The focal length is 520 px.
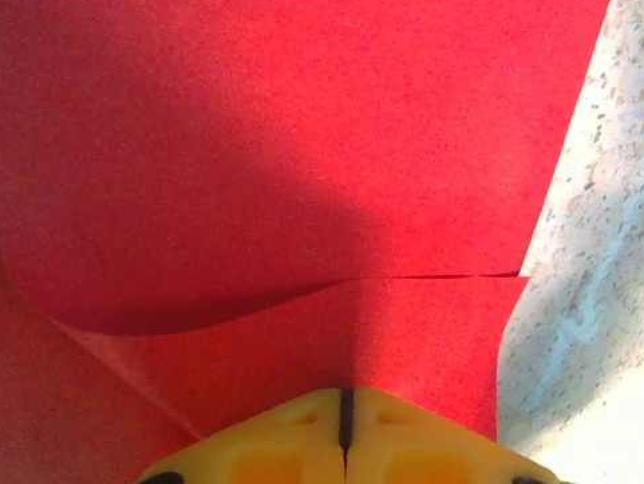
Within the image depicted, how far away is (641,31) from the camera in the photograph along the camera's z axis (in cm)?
10.3

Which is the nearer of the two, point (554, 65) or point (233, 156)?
point (233, 156)

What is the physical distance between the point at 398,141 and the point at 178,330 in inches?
1.61

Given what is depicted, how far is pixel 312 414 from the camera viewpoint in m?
0.081

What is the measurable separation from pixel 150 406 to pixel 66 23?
0.048 metres

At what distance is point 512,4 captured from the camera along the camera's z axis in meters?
0.079

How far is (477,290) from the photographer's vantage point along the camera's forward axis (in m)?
0.104

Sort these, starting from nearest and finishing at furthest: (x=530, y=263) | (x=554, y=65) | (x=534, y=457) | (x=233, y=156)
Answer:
(x=233, y=156) < (x=554, y=65) < (x=530, y=263) < (x=534, y=457)

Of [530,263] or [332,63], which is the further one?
[530,263]

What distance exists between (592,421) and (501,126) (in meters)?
0.140

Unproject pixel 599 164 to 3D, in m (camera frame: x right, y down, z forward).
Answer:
(0.062, -0.017, 0.114)

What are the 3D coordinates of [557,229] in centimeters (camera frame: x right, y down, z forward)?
(5.3, -0.3, 11.5)

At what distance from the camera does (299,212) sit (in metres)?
0.072

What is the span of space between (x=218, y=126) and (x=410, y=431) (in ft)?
0.162

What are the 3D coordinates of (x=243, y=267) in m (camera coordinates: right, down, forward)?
(-0.010, 0.003, 0.070)

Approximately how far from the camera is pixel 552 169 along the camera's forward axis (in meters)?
0.104

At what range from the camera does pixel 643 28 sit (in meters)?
0.103

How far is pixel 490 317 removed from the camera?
0.111 metres

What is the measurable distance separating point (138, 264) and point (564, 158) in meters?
0.086

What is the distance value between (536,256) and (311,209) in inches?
2.53

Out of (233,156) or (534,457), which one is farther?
(534,457)

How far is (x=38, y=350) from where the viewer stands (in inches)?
2.33

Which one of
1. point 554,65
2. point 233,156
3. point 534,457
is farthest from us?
point 534,457
